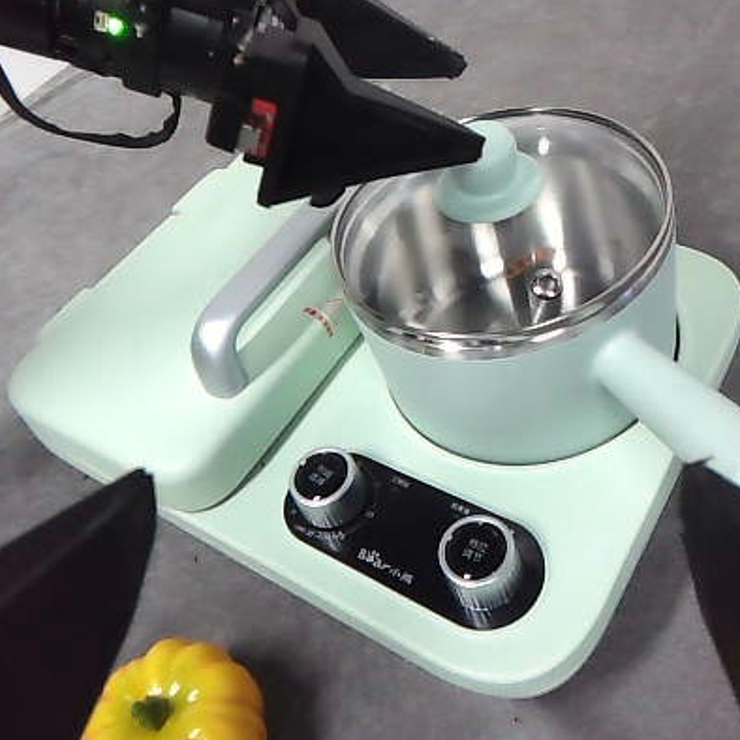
(1) To make the lid's bounding box enclose the yellow pumpkin as well, do you extend it on the right or left side? Return JSON.
Solution: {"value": "left"}
(2) Would pushing the lid to the right, as seen from the camera, move it toward the yellow pumpkin? Return JSON.
Solution: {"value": "no"}
(3) Which has less clearance from the photo's top edge, the yellow pumpkin or the lid? Return JSON.
Solution: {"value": "the lid"}
